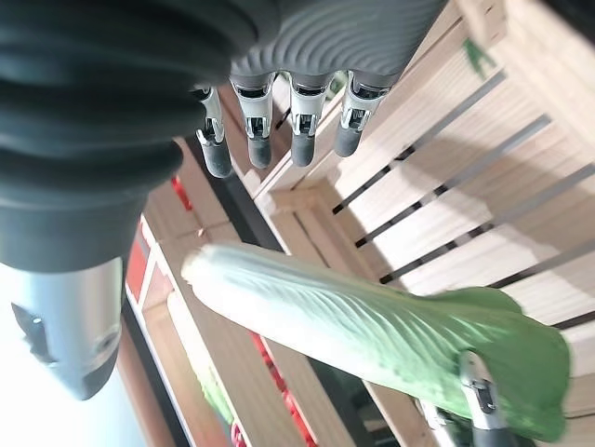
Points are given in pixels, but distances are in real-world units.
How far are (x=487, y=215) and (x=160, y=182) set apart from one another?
1.704ft

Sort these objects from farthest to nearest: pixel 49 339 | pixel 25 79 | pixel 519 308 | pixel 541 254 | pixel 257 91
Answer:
1. pixel 541 254
2. pixel 519 308
3. pixel 257 91
4. pixel 49 339
5. pixel 25 79

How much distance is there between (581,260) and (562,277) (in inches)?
1.28

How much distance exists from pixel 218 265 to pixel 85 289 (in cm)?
8.1

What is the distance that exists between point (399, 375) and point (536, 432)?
93mm

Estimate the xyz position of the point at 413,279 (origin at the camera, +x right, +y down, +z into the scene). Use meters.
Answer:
(0.240, 0.079, 0.548)

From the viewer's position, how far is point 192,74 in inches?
2.39

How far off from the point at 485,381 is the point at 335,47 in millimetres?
162

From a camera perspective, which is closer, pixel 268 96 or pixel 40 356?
pixel 40 356

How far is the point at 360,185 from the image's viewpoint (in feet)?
1.893

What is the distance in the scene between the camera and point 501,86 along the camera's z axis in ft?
1.358

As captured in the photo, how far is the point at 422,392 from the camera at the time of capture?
158mm

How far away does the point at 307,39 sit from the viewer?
0.255ft

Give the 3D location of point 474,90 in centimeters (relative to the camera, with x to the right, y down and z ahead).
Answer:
(28.2, -21.5, 43.8)

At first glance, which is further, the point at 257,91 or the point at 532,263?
the point at 532,263

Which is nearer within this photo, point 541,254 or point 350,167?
point 541,254

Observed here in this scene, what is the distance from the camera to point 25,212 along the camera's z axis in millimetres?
55

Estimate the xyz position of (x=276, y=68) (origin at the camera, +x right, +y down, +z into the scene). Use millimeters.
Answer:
(-2, -53, 94)

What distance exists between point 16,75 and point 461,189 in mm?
544

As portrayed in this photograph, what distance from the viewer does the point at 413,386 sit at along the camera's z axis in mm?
156

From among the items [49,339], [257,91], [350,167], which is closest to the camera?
[49,339]

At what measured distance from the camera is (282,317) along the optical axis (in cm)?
14.9

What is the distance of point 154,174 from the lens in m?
0.067
